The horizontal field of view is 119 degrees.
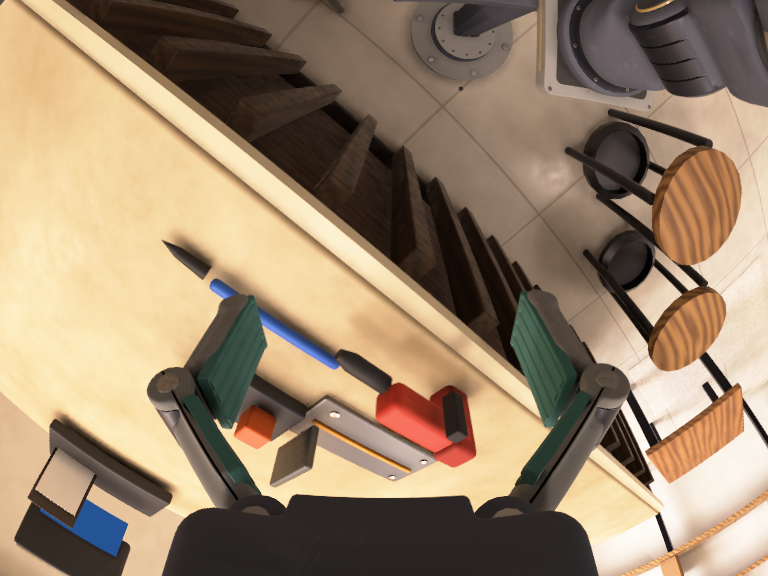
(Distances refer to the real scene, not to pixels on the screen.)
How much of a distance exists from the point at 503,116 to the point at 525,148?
0.155m

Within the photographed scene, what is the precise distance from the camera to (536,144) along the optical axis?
1285mm

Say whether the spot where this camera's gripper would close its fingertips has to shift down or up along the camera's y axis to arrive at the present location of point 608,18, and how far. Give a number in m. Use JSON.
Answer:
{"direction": "up", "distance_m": 0.251}

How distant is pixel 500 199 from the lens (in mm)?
1416

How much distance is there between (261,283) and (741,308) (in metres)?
2.834

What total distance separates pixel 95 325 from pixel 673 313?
5.021 feet

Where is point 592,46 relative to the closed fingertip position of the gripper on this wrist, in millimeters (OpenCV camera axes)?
(201, -246, 130)

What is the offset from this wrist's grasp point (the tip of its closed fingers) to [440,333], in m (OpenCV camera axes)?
(0.079, 0.054, 0.386)

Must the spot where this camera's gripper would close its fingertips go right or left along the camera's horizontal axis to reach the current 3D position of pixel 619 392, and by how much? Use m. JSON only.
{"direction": "right", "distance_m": 0.061}

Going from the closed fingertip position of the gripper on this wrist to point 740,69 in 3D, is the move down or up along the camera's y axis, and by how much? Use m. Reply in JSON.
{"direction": "up", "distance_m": 0.157}

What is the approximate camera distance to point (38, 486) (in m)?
0.611

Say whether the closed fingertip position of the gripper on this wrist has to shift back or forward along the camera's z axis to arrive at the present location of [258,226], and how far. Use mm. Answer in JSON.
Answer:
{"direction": "forward", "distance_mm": 293}

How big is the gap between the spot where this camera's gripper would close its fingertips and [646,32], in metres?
0.286

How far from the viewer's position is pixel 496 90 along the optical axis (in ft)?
3.887

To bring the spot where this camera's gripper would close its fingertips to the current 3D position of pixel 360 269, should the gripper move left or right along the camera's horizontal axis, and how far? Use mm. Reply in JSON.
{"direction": "left", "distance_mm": 31}

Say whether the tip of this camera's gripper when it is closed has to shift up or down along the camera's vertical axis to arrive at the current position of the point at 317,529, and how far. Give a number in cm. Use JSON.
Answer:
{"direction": "down", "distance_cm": 2.6}

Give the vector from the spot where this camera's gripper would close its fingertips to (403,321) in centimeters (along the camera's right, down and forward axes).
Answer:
(2.5, 3.4, 36.4)

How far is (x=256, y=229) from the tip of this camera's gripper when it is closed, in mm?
344

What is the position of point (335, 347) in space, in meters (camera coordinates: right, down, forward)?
(-0.070, 0.086, 0.528)

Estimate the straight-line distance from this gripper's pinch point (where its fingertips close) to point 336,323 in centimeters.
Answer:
37.6
